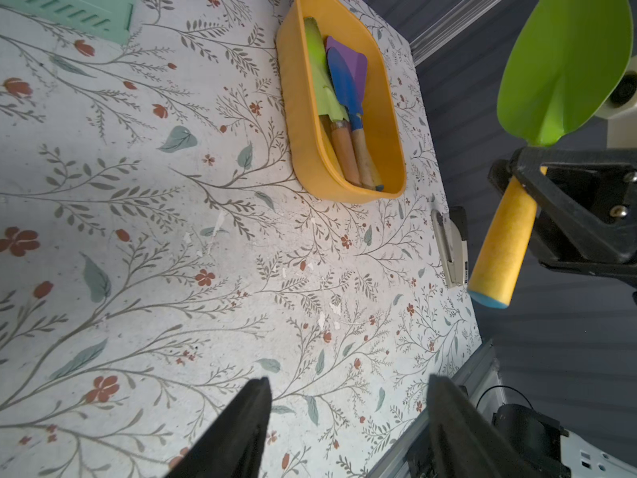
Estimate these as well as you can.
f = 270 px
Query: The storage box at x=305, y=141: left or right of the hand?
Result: Left.
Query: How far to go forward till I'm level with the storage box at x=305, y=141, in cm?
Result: 23.0 centimeters.
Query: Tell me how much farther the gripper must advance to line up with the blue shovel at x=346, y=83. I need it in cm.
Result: 35.4 centimeters.
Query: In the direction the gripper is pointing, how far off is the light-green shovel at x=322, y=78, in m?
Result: 0.322 meters.
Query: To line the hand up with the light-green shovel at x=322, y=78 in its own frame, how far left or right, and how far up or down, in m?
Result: Left: 0.028 meters; up: 0.104 meters.
